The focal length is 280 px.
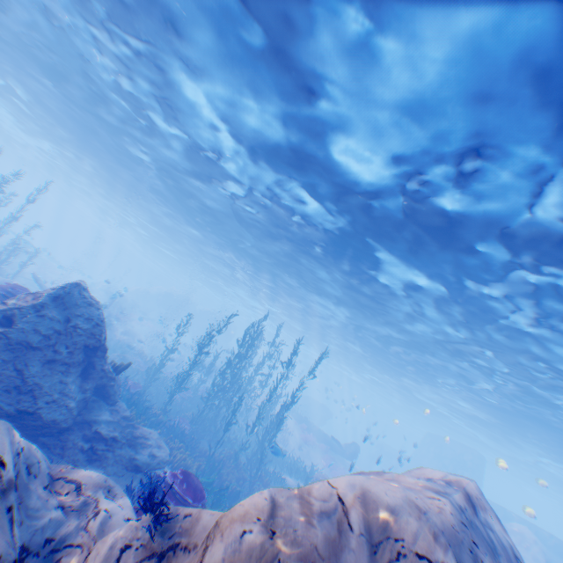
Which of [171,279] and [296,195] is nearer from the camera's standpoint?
[296,195]

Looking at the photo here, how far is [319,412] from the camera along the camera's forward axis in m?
43.4

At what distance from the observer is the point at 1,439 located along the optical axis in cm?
270

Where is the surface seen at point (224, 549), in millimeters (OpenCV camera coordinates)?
(-534, 2520, 2648)

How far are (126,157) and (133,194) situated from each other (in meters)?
8.04

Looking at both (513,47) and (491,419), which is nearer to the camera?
(513,47)

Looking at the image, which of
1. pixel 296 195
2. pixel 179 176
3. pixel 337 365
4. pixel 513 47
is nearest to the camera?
pixel 513 47

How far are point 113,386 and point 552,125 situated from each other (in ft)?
45.5

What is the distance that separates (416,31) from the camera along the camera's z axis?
19.1 feet

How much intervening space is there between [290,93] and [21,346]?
10.1 m

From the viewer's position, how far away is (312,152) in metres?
10.2

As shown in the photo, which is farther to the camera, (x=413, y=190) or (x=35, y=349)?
(x=413, y=190)

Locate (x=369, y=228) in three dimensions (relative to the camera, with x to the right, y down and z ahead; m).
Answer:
(3.82, -2.30, 12.17)

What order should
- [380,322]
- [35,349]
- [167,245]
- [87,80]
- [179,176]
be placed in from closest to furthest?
[35,349]
[87,80]
[179,176]
[380,322]
[167,245]

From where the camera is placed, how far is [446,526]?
11.2ft

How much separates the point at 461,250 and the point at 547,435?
75.2ft

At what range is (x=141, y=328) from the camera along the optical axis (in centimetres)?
3691

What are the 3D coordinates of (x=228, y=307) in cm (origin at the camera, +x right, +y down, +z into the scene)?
(-1206, 588, 6381)

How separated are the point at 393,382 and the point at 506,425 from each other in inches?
481

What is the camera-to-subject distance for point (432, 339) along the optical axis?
60.7 feet

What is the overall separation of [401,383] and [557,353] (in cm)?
2439

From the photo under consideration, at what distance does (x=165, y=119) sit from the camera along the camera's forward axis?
44.1 ft

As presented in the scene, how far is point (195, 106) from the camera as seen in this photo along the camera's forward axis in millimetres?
11539
